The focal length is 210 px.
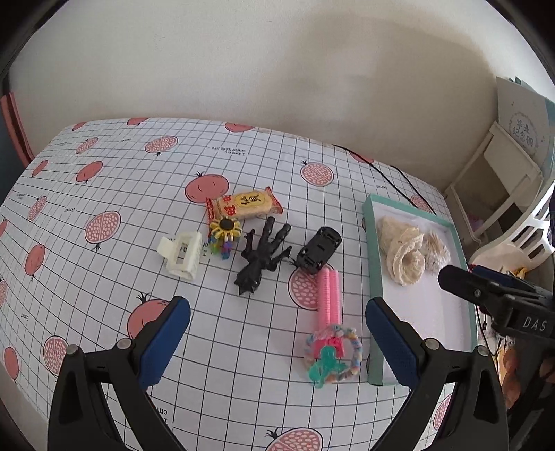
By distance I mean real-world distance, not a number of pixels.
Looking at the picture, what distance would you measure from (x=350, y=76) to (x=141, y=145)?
0.49 meters

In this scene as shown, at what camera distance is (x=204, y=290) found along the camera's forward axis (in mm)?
236

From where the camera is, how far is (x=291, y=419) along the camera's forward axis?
17.0 cm

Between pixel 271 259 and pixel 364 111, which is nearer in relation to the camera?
pixel 271 259

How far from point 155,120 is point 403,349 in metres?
0.61

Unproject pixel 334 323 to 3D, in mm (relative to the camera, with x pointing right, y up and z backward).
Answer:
(64, -92, -215)

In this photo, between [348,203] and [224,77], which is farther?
[224,77]

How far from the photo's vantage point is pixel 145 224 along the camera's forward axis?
0.27m

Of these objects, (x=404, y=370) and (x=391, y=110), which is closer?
(x=404, y=370)

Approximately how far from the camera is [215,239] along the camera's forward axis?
9.36 inches

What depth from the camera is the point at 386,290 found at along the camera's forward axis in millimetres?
270

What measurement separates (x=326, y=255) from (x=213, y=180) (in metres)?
0.21

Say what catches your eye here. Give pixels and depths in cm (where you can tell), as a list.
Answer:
- pink hair roller (330, 298): 23.4 cm
- teal charm (331, 357): 18.6 cm
- snack packet (245, 208): 27.7 cm
- teal-rimmed box (373, 243): 28.9 cm
- black toy car (319, 250): 26.0 cm
- cream lace scrunchie (404, 248)

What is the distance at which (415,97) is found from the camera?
35.0cm

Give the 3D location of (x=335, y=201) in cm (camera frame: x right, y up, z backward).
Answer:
(10.1, 6.5, -35.1)

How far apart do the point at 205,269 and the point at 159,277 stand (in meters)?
0.06

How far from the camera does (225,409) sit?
0.548 feet

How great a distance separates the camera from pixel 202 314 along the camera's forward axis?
8.70 inches
